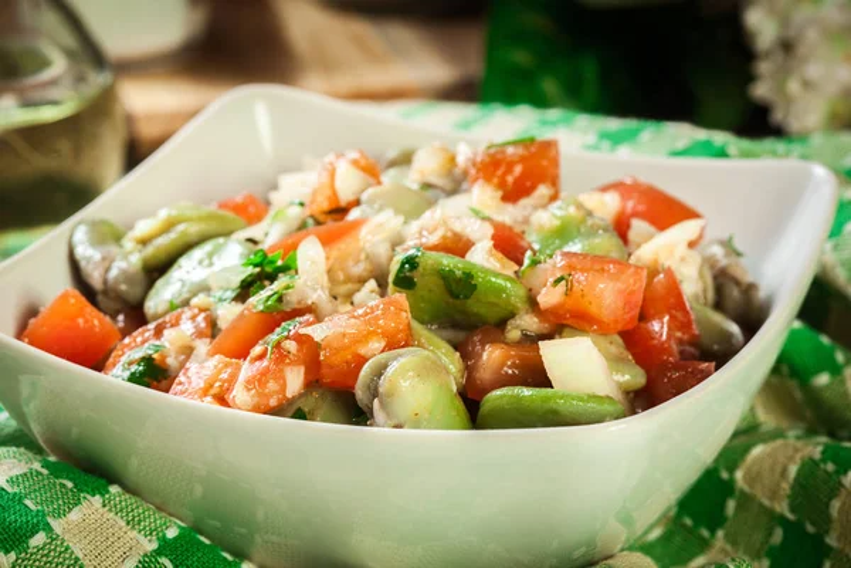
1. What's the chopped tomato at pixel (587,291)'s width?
Around 0.014 m, I'd say.
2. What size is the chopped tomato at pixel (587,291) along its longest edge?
Approximately 0.022 m.
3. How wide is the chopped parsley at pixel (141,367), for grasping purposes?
I'd put it at 0.007 m.
